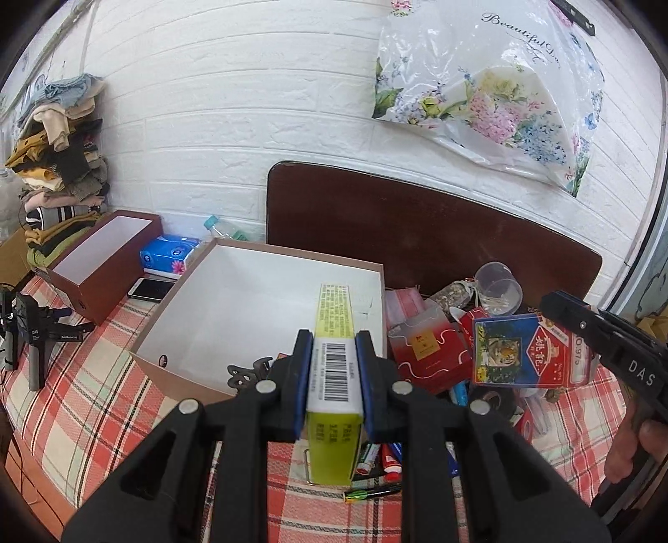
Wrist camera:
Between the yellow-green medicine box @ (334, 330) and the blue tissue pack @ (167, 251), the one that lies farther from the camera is the blue tissue pack.
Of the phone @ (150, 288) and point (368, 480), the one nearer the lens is point (368, 480).
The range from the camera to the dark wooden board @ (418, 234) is 453 mm.
